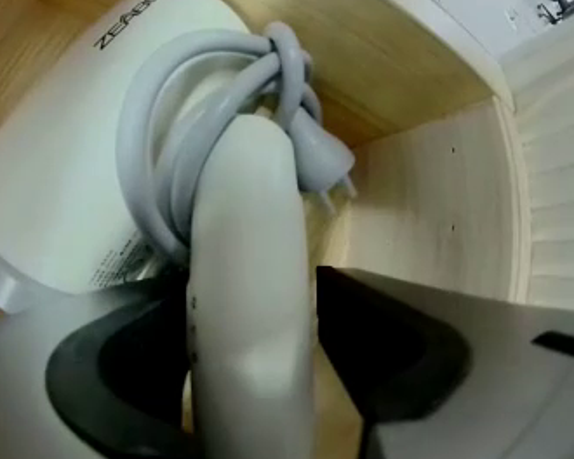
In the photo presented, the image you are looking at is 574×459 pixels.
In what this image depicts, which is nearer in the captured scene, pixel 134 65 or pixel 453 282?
pixel 134 65

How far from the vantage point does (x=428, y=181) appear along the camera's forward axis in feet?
0.342

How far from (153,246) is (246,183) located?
36 mm

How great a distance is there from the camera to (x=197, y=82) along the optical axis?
71mm

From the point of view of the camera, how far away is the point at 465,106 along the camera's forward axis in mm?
81

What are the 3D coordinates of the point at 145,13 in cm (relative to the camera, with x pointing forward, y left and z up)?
(5.9, 4.7, 7.0)

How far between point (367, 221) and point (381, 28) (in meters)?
0.099

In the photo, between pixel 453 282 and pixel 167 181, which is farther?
pixel 453 282

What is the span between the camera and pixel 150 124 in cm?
6.5

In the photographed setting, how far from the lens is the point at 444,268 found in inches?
3.92

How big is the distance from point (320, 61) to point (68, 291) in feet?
0.379

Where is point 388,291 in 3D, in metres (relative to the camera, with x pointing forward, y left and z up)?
(0.080, -0.030, -0.019)

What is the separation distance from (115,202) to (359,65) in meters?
0.093

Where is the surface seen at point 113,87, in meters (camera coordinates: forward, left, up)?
(0.059, 0.051, 0.039)

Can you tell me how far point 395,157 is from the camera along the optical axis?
0.119 m

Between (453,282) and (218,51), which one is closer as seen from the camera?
(218,51)

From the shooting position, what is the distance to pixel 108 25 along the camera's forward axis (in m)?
0.058

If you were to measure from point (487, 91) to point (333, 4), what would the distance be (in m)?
0.060

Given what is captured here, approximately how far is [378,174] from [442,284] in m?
0.061

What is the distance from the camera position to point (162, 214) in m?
0.078

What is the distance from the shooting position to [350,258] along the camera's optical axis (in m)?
0.158
